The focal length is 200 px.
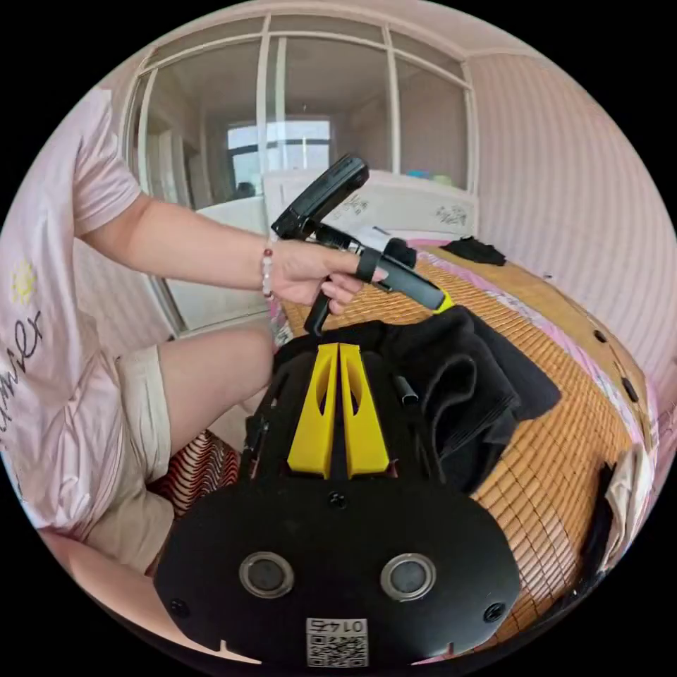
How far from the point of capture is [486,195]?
135.9cm

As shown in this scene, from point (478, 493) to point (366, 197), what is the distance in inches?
66.91

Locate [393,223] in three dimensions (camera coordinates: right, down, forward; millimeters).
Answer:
(433, -1001, 1400)

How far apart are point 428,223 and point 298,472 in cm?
197.8

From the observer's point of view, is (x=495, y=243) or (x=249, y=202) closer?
(x=249, y=202)

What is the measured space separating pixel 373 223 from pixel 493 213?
54.41 inches

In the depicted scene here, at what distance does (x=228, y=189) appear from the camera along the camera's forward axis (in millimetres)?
1077

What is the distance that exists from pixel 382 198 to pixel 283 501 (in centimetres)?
174.0

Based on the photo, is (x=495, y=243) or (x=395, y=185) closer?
(x=395, y=185)

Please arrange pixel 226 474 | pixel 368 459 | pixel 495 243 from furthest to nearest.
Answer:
pixel 495 243, pixel 226 474, pixel 368 459

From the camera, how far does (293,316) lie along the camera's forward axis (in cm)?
64.6

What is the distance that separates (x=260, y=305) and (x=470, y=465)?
6.027 ft

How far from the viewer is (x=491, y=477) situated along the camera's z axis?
0.248 m

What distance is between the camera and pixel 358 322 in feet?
2.016

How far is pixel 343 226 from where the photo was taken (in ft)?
4.338

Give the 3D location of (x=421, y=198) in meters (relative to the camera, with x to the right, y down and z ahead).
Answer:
(0.688, -1.258, 1.329)

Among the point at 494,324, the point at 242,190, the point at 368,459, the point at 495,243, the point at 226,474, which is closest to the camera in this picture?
the point at 368,459

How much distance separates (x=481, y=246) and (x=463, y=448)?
1856mm

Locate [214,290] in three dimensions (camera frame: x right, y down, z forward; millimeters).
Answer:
(-1086, -483, 1470)

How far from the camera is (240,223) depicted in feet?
3.933

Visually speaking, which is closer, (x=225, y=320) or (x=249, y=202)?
(x=249, y=202)

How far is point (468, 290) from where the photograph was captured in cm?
83.5

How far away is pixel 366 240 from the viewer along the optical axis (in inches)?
31.89
